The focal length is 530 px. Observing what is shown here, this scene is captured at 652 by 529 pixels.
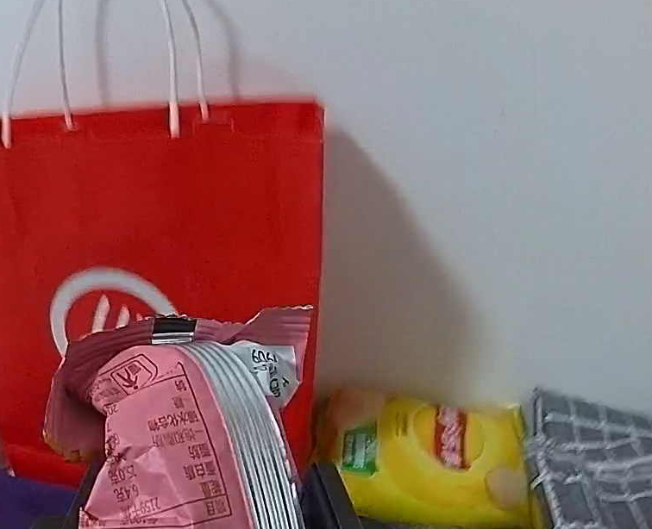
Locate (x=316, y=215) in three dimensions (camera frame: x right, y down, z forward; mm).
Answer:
(-4, -22, 241)

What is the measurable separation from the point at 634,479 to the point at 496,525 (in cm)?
14.8

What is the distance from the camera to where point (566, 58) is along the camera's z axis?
32.1 centimetres

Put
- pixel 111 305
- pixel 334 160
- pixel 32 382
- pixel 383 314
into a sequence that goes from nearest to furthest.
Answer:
pixel 111 305, pixel 32 382, pixel 334 160, pixel 383 314

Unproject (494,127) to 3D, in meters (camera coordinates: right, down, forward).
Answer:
(0.117, -0.094, 0.344)

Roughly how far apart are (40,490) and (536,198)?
409 mm

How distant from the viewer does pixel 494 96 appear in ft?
1.097

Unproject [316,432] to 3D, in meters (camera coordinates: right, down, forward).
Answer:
(-0.005, 0.126, 0.389)

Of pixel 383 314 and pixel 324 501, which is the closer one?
pixel 324 501

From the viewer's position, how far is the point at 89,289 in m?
0.264

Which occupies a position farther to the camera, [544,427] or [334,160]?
[544,427]

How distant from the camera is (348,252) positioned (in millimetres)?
380

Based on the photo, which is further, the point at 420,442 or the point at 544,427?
the point at 544,427

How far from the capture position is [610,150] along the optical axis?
350 millimetres

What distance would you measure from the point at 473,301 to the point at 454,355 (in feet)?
0.162

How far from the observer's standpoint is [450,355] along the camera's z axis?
16.59 inches

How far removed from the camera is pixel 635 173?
358mm

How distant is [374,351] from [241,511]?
342 millimetres

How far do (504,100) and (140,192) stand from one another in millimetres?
243

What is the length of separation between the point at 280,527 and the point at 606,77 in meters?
0.371

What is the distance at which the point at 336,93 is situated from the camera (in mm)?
331

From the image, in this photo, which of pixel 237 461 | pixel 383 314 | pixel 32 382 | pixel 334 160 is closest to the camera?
pixel 237 461

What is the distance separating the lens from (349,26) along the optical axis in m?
0.312
